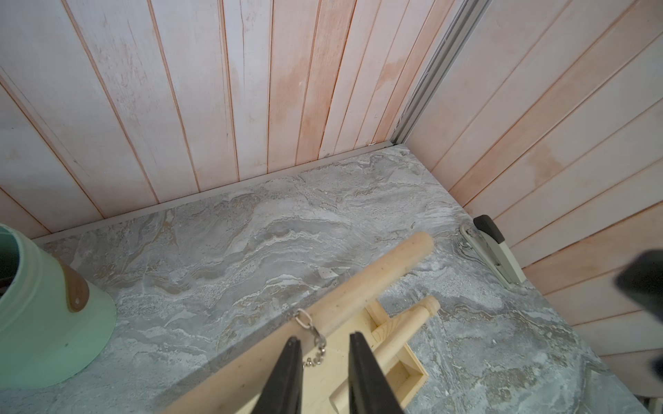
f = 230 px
lateral correction for the tall dowel at x=233, y=385: Left
forward gap from the fingertips along the tool axis to the mint-green pen cup at x=56, y=329: 3.2 inches
wrist frame vert delta from the gripper axis to the tall dowel at x=233, y=385: 0.7 inches down
the mint-green pen cup at x=56, y=329 L/R of the jaws: Left
